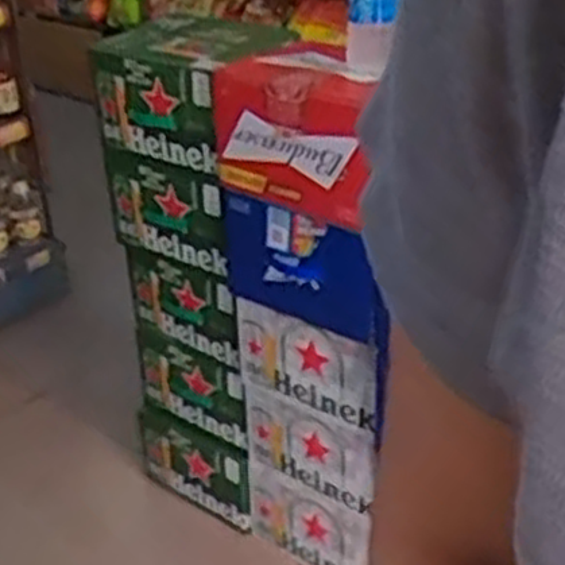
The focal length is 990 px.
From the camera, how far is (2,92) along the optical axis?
101.25 inches

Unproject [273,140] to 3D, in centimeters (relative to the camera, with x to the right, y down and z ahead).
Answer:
(-1.5, -19.7, 140.1)

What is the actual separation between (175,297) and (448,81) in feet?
4.992

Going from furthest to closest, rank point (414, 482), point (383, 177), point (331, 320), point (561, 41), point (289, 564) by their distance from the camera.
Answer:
point (289, 564) > point (331, 320) > point (414, 482) > point (383, 177) > point (561, 41)

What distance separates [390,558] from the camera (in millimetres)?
364

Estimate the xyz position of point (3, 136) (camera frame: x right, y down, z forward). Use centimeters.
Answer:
(-74.1, -38.8, 258.9)

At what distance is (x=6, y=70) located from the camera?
2588mm

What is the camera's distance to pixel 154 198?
1.668 metres

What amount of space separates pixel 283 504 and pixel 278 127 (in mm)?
716

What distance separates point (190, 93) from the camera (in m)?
1.524

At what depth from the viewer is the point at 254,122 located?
1.412 meters

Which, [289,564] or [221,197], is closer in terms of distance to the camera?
[221,197]

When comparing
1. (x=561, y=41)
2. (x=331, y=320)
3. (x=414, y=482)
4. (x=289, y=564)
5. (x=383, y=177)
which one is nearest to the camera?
(x=561, y=41)

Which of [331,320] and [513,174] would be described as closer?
[513,174]

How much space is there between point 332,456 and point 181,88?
2.102 feet

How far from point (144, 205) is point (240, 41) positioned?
317mm

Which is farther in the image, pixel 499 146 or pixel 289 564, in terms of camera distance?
pixel 289 564

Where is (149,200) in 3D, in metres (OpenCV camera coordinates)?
(-0.230, -0.141, 1.690)

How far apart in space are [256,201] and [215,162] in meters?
0.090

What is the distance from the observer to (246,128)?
4.673 ft

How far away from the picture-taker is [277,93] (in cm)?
136.8

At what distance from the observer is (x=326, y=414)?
5.247 feet

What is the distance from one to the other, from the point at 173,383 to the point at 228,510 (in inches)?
10.49
